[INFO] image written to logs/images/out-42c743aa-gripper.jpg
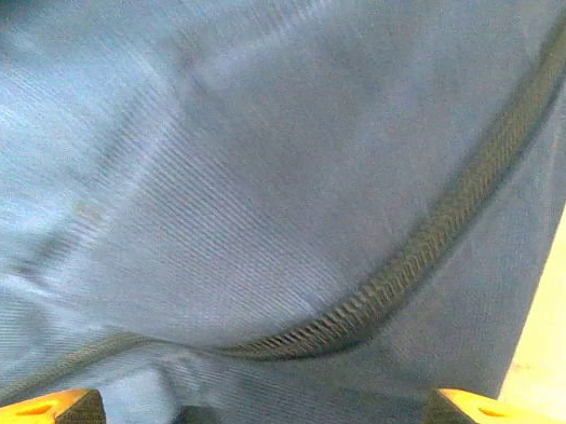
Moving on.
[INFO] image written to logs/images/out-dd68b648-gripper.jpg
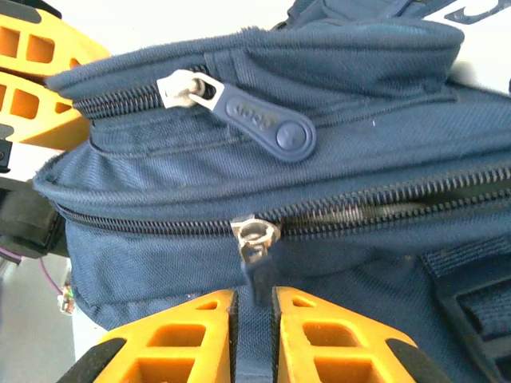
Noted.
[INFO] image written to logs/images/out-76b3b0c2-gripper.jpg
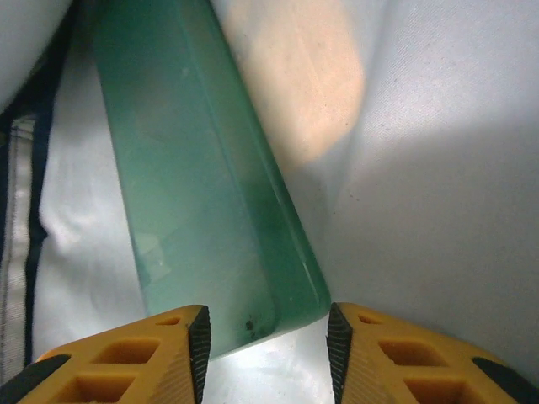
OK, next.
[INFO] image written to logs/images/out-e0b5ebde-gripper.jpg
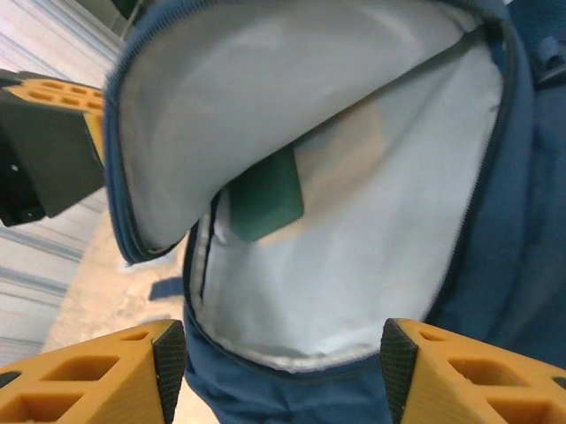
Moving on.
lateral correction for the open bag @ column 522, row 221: Right
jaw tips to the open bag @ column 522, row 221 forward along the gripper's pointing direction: 92 mm
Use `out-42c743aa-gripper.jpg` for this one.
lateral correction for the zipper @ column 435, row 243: Right
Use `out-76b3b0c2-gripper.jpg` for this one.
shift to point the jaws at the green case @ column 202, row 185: Left: 24 mm, then up: 25 mm
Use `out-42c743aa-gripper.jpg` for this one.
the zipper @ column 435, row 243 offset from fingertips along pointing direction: 33 mm
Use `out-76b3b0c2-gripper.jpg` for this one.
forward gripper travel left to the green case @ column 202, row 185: 37 mm
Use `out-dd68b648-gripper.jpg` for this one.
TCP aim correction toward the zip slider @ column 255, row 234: Left: 0 mm, then up: 19 mm
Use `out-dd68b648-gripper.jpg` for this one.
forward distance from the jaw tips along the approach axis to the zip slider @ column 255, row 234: 8 mm
